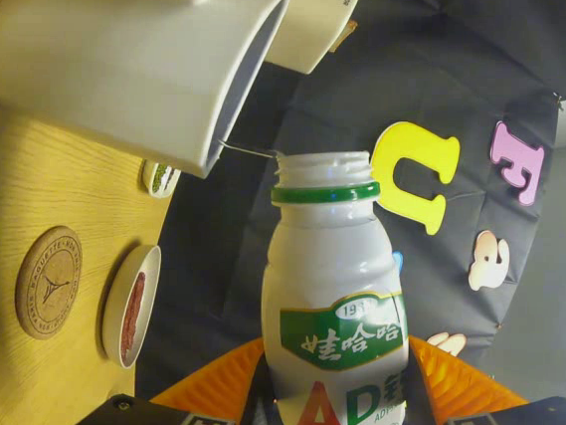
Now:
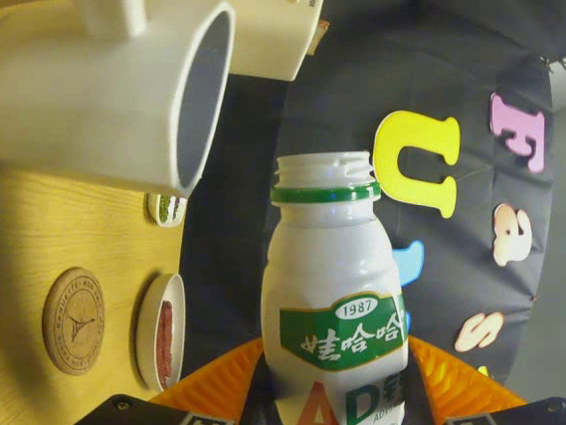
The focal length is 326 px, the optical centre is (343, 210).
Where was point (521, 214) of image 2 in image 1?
[503, 243]
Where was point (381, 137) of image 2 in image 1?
[382, 145]
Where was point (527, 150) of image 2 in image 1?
[521, 182]
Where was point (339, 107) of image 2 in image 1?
[348, 108]
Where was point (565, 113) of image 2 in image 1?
[565, 152]
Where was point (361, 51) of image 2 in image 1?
[382, 57]
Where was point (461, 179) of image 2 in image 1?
[451, 199]
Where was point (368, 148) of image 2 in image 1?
[369, 152]
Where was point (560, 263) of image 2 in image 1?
[531, 296]
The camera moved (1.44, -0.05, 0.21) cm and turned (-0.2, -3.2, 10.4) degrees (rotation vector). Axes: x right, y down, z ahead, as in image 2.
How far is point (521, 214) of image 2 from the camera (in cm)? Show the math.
In image 1: (503, 243)
Lens distortion: too large to triangulate
Estimated depth ≈ 122.2 cm
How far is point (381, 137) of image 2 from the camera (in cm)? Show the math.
In image 1: (382, 145)
Lens distortion: too large to triangulate
Estimated depth ≈ 99.0 cm
